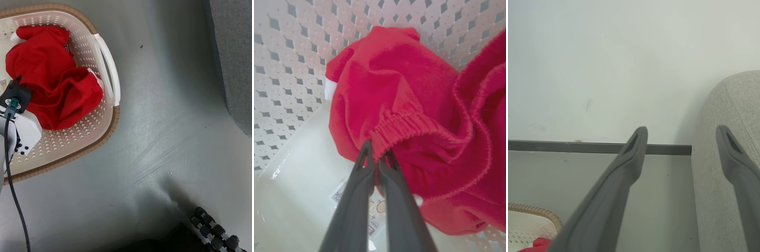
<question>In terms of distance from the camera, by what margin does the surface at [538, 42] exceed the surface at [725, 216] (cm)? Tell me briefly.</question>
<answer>21.7 centimeters, approximately.</answer>
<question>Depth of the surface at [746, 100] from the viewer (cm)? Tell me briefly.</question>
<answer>I'd say 21.4 centimeters.</answer>
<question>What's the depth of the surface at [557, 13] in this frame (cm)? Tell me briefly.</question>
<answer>About 34.1 centimeters.</answer>
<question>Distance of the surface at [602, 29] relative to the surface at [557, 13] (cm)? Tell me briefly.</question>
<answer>I'd say 8.1 centimeters.</answer>
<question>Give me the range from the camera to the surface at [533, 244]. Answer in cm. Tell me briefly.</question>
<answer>The surface at [533, 244] sits about 38.6 centimeters away.</answer>
